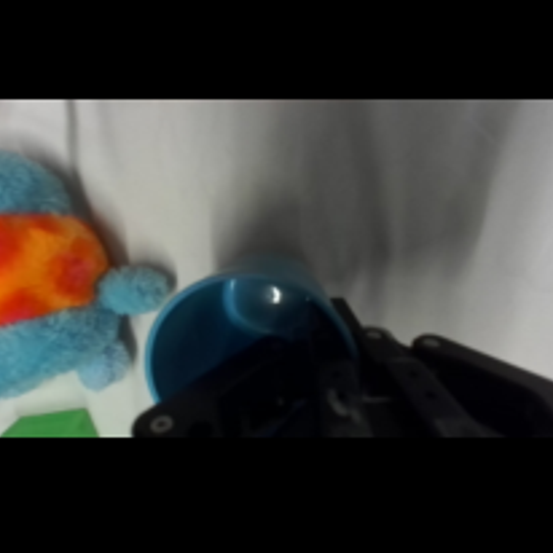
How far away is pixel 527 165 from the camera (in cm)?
16.7

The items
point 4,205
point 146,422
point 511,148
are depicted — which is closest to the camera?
point 146,422

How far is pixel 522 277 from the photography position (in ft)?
0.610

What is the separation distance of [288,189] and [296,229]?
0.075 feet

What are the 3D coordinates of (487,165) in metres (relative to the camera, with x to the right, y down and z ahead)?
(0.109, -0.058, 0.168)

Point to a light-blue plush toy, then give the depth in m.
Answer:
(46, 296), 0.148 m

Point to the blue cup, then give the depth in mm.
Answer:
(242, 323), 186 mm

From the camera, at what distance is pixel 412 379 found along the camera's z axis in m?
0.088

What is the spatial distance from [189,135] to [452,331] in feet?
0.624

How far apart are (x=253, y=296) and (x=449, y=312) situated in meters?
0.117

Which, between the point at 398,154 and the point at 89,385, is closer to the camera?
the point at 398,154

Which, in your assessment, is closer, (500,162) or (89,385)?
(500,162)

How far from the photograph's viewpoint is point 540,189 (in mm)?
170

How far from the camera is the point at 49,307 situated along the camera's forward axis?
0.149 m

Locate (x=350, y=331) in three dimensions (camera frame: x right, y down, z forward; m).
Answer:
(0.027, 0.020, 0.121)

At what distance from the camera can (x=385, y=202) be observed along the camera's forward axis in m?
0.177

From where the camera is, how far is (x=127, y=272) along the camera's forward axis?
0.573 feet

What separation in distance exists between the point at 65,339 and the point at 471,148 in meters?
0.222

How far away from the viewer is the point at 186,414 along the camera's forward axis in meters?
0.085
